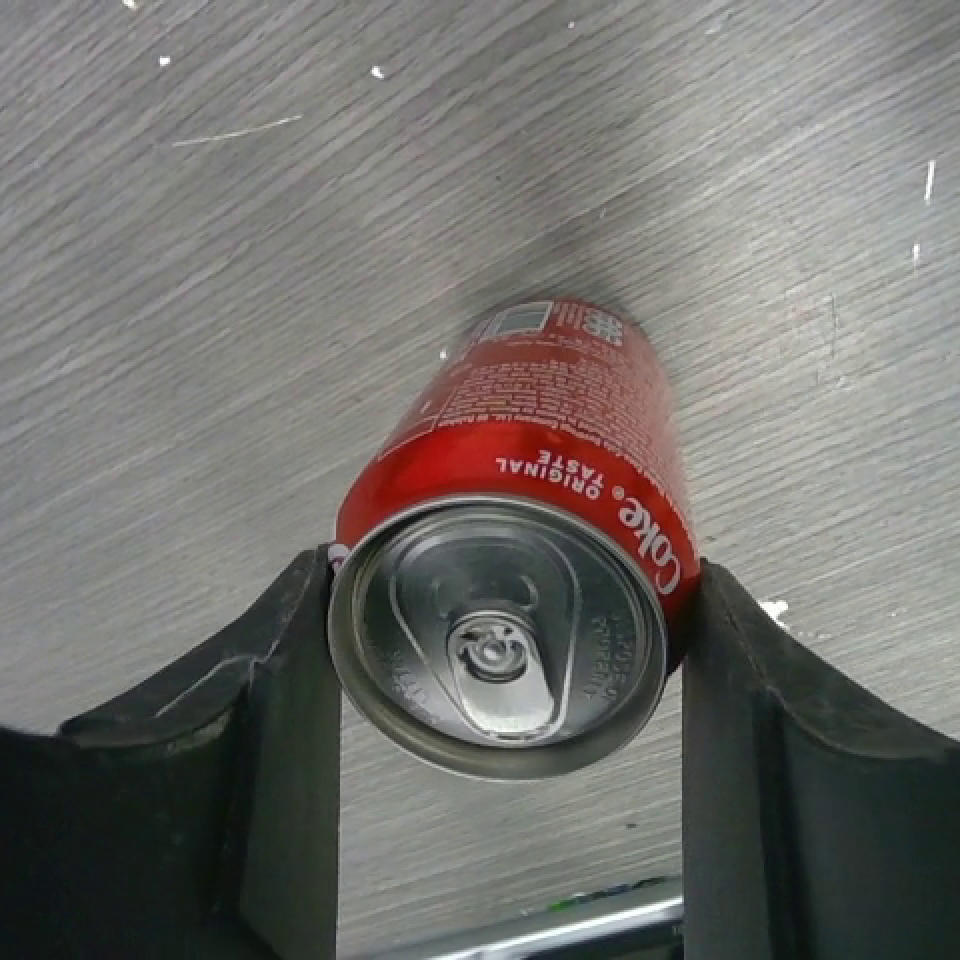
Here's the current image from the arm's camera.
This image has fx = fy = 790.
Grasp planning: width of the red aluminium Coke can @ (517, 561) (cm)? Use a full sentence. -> Edge to edge, the red aluminium Coke can @ (517, 561) spans 5.8 centimetres.
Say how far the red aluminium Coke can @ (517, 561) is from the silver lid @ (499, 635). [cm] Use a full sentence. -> The direct distance between the red aluminium Coke can @ (517, 561) and the silver lid @ (499, 635) works out to 1.2 centimetres.
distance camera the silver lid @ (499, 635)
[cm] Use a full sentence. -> The z-distance from the camera to the silver lid @ (499, 635) is 12.2 centimetres.
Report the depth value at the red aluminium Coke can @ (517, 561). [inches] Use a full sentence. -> The red aluminium Coke can @ (517, 561) is at a depth of 4.7 inches.
